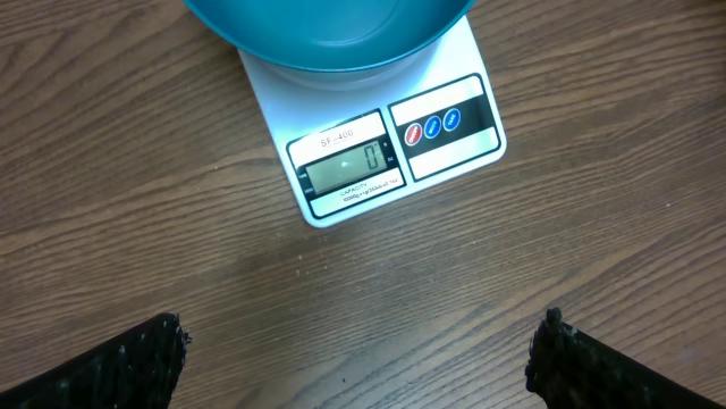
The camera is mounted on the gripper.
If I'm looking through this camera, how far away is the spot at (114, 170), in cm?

25.7 cm.

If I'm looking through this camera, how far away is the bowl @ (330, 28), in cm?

24.7 cm.

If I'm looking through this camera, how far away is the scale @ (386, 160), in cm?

25.2 cm.

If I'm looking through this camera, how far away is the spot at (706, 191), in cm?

28.7 cm.

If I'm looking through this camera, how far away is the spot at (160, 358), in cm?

8.5 cm.

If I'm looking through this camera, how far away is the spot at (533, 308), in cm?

28.0 cm.

